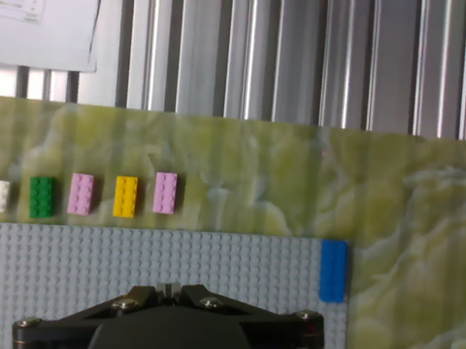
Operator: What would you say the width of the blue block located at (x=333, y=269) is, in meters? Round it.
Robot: 0.02 m
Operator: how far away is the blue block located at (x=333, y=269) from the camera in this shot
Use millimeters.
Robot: 345 mm
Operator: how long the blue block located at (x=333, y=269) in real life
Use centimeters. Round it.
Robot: 5 cm
